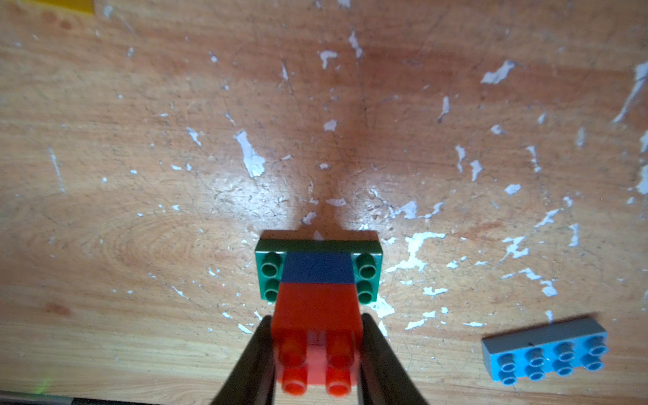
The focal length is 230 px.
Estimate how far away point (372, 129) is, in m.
0.095
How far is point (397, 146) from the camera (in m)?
0.098
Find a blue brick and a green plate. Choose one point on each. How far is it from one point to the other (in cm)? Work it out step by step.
Blue brick: pixel (317, 268), depth ≈ 10.2 cm
Green plate: pixel (269, 271), depth ≈ 11.4 cm
Gap across the image ≈ 2.4 cm
Depth gap = 11.4 - 10.2 = 1.2 cm
Straight-line distance = sqrt(gap across the image^2 + depth gap^2) = sqrt(2.4^2 + 1.2^2) = 2.7 cm
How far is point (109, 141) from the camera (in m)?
0.100
